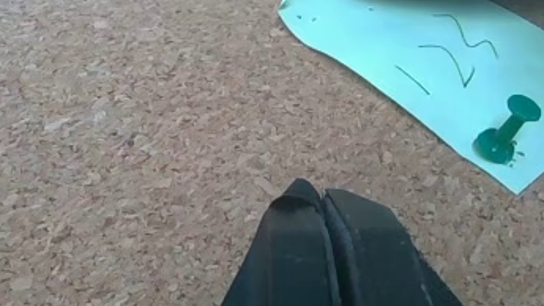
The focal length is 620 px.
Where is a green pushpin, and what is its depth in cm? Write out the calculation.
Location: (495, 144)
Edges: (486, 158), (533, 101)
Apparent size = √((533 − 486)² + (158 − 101)²) = 74 px
True size ≈ 1.5 cm
Distance = focal length × true size ÷ apparent size = 620 × 1.5 ÷ 74 = 12.6 cm
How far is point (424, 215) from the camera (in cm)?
11.3
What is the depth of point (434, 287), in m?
0.074
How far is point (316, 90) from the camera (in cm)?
13.6
